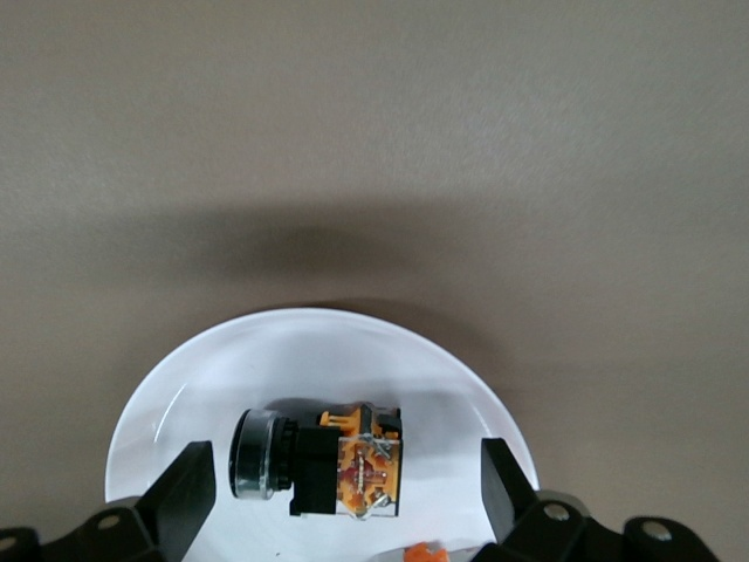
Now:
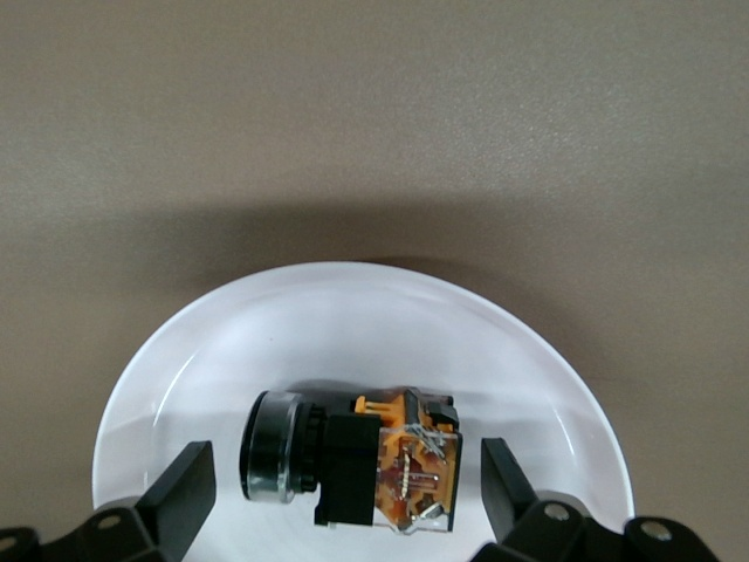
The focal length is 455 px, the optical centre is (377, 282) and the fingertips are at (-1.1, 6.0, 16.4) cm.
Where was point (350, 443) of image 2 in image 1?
[316, 450]
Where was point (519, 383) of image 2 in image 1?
[450, 397]
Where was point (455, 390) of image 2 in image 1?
[402, 403]
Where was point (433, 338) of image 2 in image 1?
[383, 363]
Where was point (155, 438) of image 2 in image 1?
[156, 450]
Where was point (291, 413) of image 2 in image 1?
[269, 427]
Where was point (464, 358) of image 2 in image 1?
[407, 378]
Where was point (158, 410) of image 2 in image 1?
[158, 427]
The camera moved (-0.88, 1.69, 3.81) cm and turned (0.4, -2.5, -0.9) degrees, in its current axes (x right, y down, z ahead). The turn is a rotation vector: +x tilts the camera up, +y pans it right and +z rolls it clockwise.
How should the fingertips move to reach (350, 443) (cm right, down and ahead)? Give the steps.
Same point in image 1: (316, 450)
Lens distortion: small
With the camera's turn undone = (316, 450) rotated by (-0.4, 2.5, 0.9) degrees = (333, 452)
Disparity in x = 333 - 350 = -17 px
Pixels from centre = 333 - 377 = -44 px
Depth = (focal length · move right - pixels from centre · move ahead) / disparity = (455 · (-0.88) - (-44) · 3.81) / (-17) = (-400.4 - (-167.64)) / (-17) = -232.76 / (-17) = 13.7 cm
Right of the camera = (x - centre x) · depth / focal length = (350 - 377) · 13.7 / 455 = -0.8 cm
Down from the camera = (y - centre y) · depth / focal length = (443 - 282) · 13.7 / 455 = 4.8 cm
From the fingertips = (right, down, depth) - fingertips = (-0.8, 4.8, 13.7) - (-1.1, 6.0, 16.4) = (0.3, -1.2, -2.7) cm
Would the fingertips close on that exact spot? maybe
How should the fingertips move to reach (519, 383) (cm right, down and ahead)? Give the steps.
Same point in image 1: (450, 397)
Lens distortion: small
With the camera's turn undone = (450, 397) rotated by (-0.4, 2.5, 0.9) degrees = (469, 403)
Disparity in x = 469 - 519 = -50 px
Pixels from centre = 469 - 377 = 92 px
Depth = (focal length · move right - pixels from centre · move ahead) / disparity = (455 · (-0.88) - 92 · 3.81) / (-50) = (-400.4 - 350.52) / (-50) = -750.92 / (-50) = 15.0 cm
Right of the camera = (x - centre x) · depth / focal length = (519 - 377) · 15.0 / 455 = 4.7 cm
Down from the camera = (y - centre y) · depth / focal length = (383 - 282) · 15.0 / 455 = 3.3 cm
From the fingertips = (right, down, depth) - fingertips = (4.7, 3.3, 15.0) - (-1.1, 6.0, 16.4) = (5.8, -2.7, -1.4) cm
Would the fingertips close on that exact spot? no
